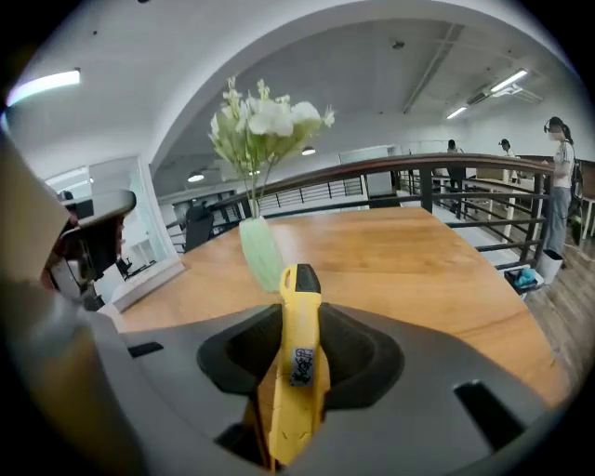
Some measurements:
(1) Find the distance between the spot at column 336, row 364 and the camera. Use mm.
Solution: 73 mm.
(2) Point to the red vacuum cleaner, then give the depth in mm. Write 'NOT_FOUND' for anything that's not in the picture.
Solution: NOT_FOUND
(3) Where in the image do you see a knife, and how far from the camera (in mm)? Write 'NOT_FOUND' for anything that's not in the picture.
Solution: column 298, row 363, 80 mm
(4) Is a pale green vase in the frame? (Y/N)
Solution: Y.
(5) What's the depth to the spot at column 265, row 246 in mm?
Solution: 213 mm.
